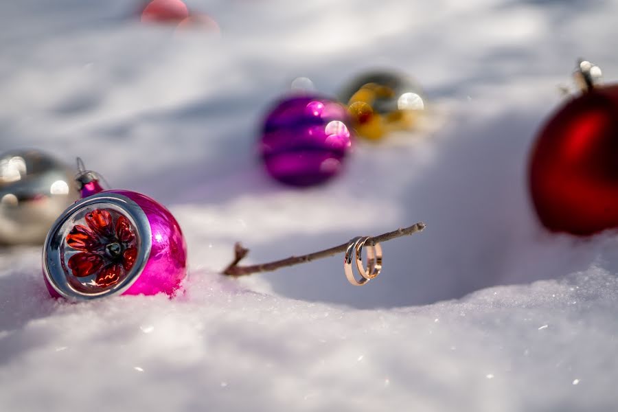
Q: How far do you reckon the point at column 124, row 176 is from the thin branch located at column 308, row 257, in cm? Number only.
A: 20.4
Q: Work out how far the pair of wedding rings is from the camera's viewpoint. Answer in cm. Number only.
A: 38.2
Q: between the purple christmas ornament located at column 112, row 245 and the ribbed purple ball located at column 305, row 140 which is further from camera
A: ribbed purple ball
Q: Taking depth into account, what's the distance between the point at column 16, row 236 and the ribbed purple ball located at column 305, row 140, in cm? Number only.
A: 16.8
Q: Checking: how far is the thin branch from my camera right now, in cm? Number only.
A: 40.6
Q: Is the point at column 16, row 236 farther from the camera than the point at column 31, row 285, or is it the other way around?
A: point at column 16, row 236
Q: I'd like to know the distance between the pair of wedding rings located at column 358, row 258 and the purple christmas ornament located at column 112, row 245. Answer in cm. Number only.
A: 10.4
